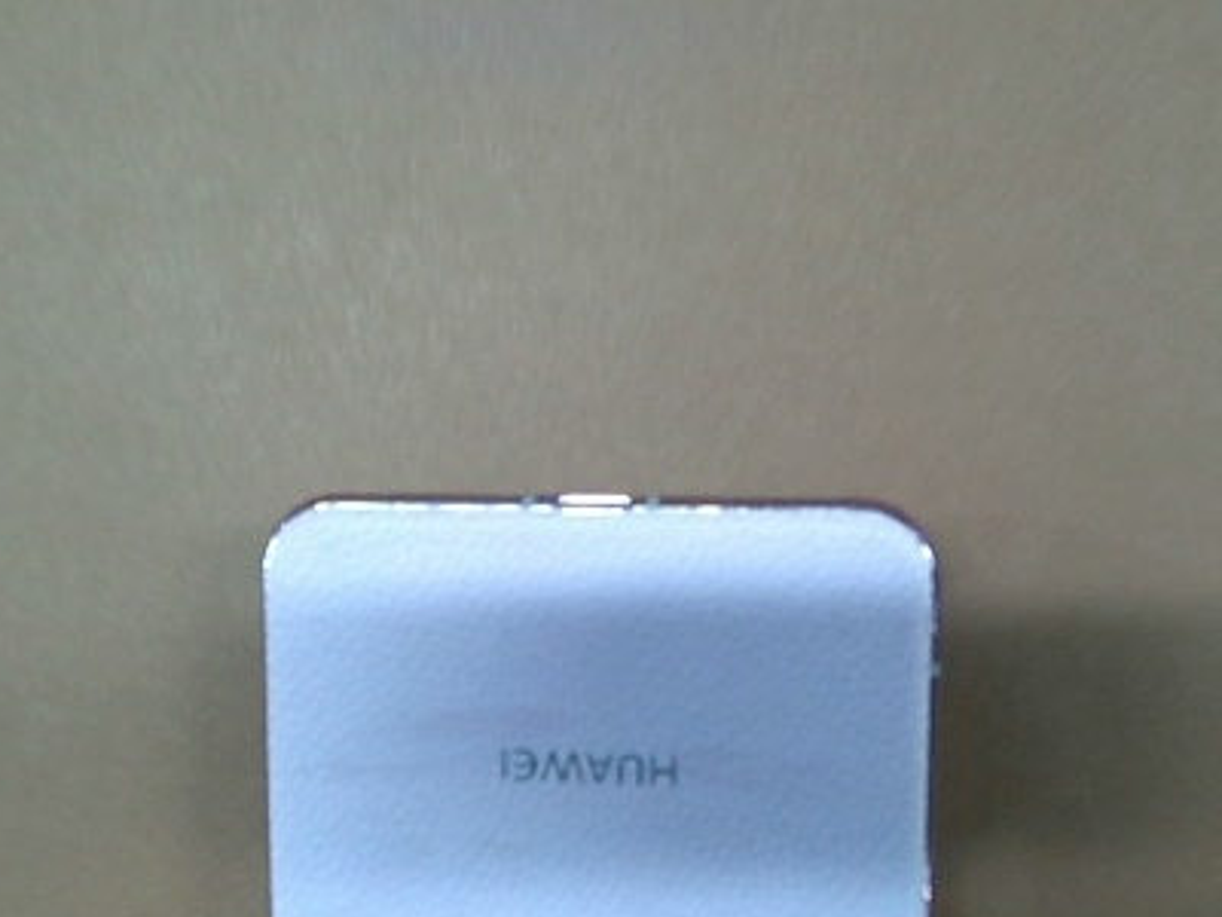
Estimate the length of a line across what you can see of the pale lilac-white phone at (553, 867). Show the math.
True size ~ 7.3 cm
Edge pixels: (274, 861), (928, 877)
Size in pixels = sqrt((928 - 274)**2 + (877 - 861)**2) = 654 px
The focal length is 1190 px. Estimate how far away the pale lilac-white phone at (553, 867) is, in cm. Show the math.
Depth = focal length * true size / size in pixels = 1190 * 7.3 / 654 = 13.3 cm
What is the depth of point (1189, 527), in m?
0.155
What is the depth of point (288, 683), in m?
0.131
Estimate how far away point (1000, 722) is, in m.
0.155
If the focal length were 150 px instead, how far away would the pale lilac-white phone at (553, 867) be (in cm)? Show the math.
Depth = focal length * true size / size in pixels = 150 * 7.3 / 654 = 1.7 cm
